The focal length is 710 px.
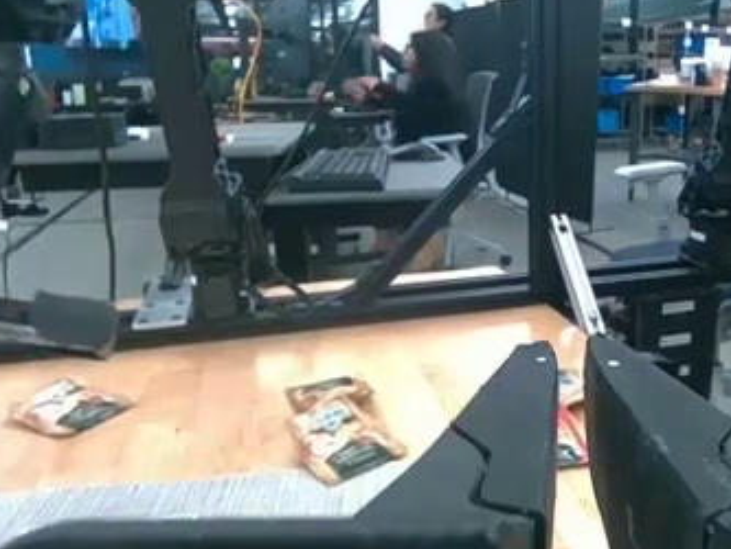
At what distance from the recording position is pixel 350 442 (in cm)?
53.6

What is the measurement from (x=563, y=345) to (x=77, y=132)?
95.2 cm

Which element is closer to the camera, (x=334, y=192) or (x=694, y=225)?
(x=694, y=225)

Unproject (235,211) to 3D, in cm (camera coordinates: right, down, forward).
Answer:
(-12.7, -6.5, 75.6)

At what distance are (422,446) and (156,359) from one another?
31.4 cm

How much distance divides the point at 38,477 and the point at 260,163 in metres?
0.80

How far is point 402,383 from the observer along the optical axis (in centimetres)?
63.8

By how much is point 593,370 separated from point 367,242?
1.16m

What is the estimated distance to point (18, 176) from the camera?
128.0 cm

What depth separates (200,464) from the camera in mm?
535

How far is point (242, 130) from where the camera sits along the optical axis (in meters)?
1.58

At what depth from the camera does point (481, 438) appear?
0.07 metres

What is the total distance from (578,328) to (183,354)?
40.1 centimetres

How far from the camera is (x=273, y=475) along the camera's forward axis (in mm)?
512

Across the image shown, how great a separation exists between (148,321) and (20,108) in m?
0.41

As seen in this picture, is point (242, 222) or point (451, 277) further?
point (451, 277)

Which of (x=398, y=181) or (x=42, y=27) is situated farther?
(x=398, y=181)

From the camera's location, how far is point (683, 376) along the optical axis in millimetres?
866

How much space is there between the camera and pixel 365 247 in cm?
124.9

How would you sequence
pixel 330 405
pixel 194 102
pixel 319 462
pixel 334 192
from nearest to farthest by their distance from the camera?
pixel 319 462 → pixel 330 405 → pixel 194 102 → pixel 334 192

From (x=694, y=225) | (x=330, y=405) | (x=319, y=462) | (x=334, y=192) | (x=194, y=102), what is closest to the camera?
(x=319, y=462)

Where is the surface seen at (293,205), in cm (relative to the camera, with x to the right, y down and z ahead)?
(-11.5, -11.6, 122.2)

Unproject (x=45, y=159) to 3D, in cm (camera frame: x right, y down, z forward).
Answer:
(-51.5, -19.2, 126.6)
